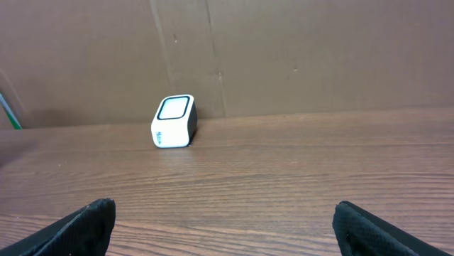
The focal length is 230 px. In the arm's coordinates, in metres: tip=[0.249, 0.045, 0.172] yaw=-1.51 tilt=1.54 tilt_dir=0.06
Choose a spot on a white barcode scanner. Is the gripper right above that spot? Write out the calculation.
White barcode scanner: pixel (174, 124)
Spot straight below the gripper: below the picture
Error right in the picture ~ -0.137 m
Error up in the picture ~ 0.394 m
Picture right, in the arm's axes = (cos(yaw), sin(yaw)) = (cos(-1.51), sin(-1.51)) = (0.061, -0.998)
Picture up, in the arm's axes = (-sin(yaw), cos(yaw)) = (0.998, 0.061)
Move = error right * picture right + error up * picture up = -0.137 * (0.061, -0.998) + 0.394 * (0.998, 0.061) = (0.385, 0.161) m
New position = tip + move = (0.249, 0.045) + (0.385, 0.161) = (0.634, 0.206) m
Length of the move = sqrt(0.385**2 + 0.161**2) = 0.417 m
Lined up (within 0.02 m)? 0.417 >= 0.02, so no
